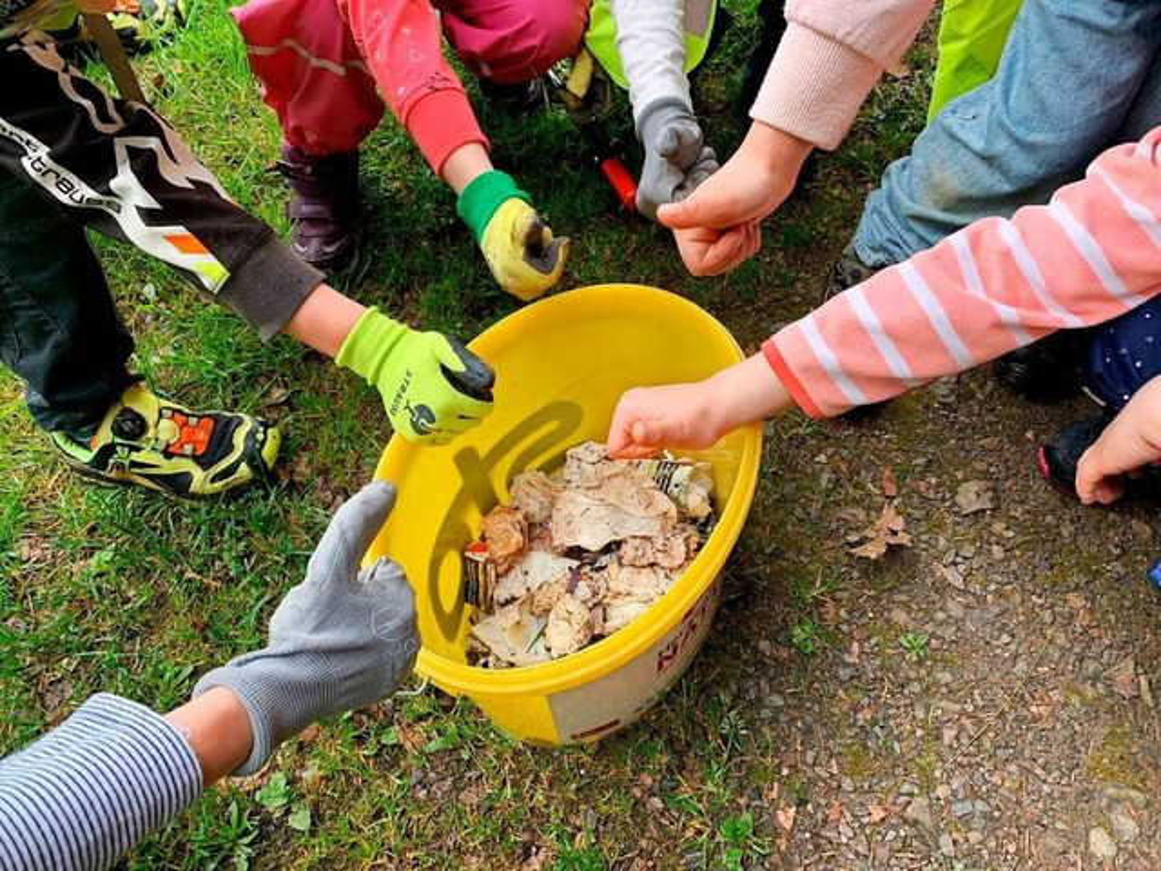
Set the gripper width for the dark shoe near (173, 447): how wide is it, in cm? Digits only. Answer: 7.6
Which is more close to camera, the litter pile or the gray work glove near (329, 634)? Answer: gray work glove
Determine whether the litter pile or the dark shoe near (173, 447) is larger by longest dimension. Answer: litter pile
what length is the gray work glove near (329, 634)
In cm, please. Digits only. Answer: 20.7
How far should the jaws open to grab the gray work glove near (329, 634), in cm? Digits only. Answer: 9.0
